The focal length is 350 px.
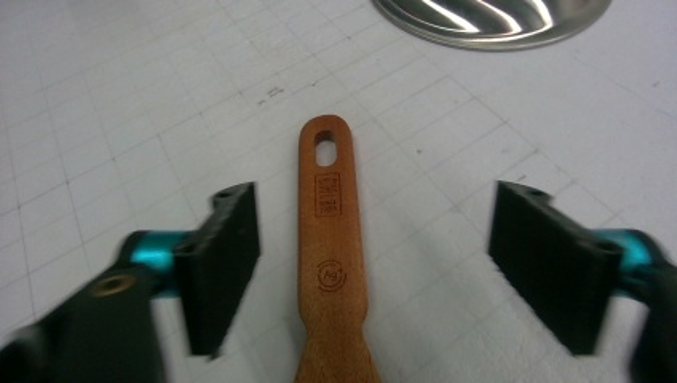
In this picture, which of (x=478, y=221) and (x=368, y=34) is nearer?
(x=478, y=221)

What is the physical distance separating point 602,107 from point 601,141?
2.1 centimetres

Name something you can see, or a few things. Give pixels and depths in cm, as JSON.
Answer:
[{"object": "wooden spatula", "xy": [329, 240], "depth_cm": 13.1}]

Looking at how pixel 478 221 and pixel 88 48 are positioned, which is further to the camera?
pixel 88 48

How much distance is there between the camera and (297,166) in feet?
0.527

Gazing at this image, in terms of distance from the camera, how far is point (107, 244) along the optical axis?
0.495 ft

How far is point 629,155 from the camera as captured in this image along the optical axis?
0.148m

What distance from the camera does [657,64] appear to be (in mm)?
171

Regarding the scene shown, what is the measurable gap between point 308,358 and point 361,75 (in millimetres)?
139

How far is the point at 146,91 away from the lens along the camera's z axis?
0.196 m

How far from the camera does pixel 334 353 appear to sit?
0.112 meters

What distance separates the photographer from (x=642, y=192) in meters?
0.139

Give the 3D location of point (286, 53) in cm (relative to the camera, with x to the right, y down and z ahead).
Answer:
(-3.0, -8.0, 20.0)

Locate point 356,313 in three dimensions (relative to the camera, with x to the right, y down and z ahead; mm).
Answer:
(6, 42, 118)

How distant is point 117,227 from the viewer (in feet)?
0.507

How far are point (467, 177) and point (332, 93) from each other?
8.0cm

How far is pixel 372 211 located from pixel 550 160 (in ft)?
0.265

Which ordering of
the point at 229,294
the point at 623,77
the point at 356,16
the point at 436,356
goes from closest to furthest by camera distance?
the point at 229,294 < the point at 436,356 < the point at 623,77 < the point at 356,16
